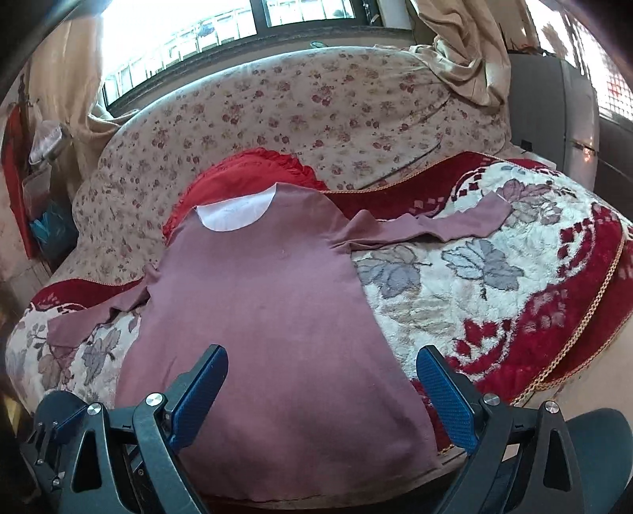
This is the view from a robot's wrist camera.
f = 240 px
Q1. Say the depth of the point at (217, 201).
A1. approx. 484 mm

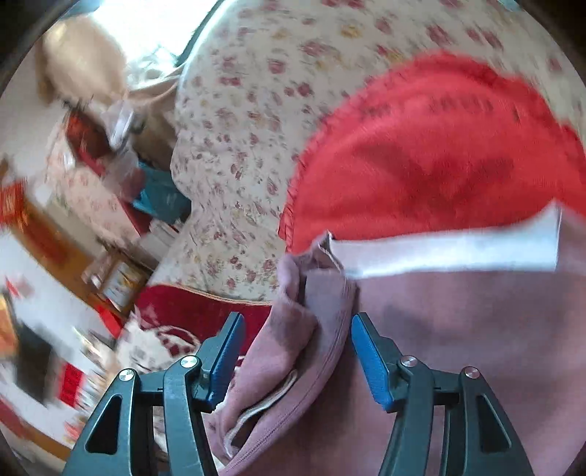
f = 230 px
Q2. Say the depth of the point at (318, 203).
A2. approx. 204 mm

